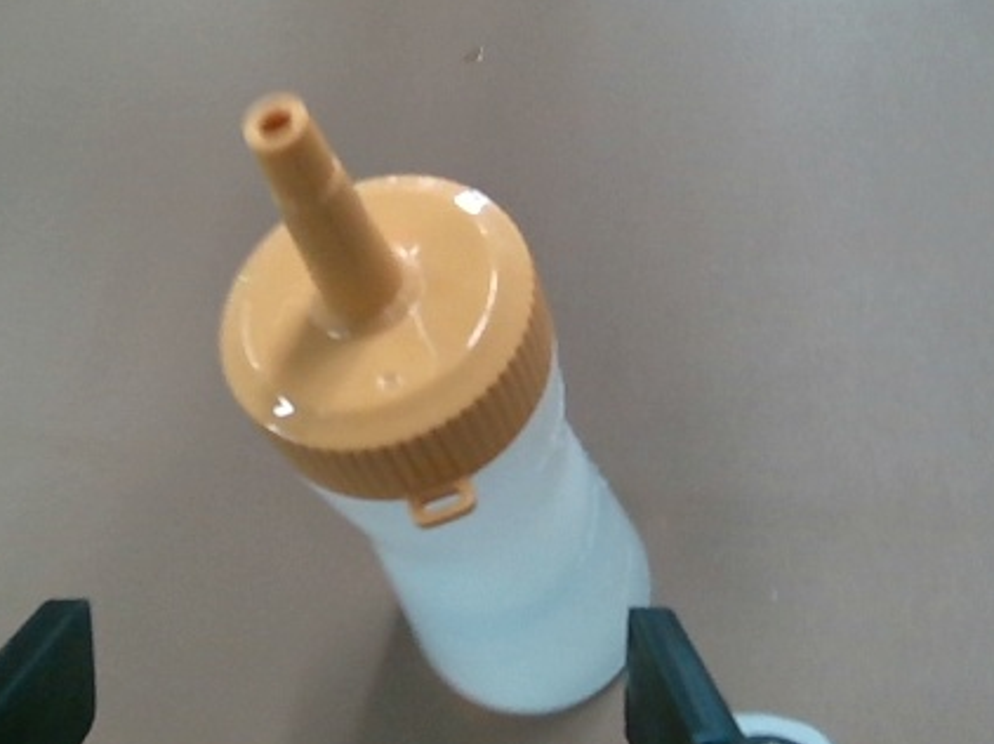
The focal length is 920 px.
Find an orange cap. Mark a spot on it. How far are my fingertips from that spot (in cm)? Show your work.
Where the fingertips would meet: at (367, 625), depth ≈ 16.4 cm
Orange cap: at (387, 323), depth ≈ 13.7 cm
Ahead = object depth - fingertip depth = 13.7 - 16.4 = -2.7 cm
Right of the fingertips ≈ 0.5 cm
Down from the fingertips ≈ -5.5 cm
Straight-line distance = √(ahead² + right² + down²) = √((-2.7)² + 0.5² + (-5.5)²) = 6.1 cm
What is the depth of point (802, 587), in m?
0.25
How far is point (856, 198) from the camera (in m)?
0.32
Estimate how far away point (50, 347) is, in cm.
37.8
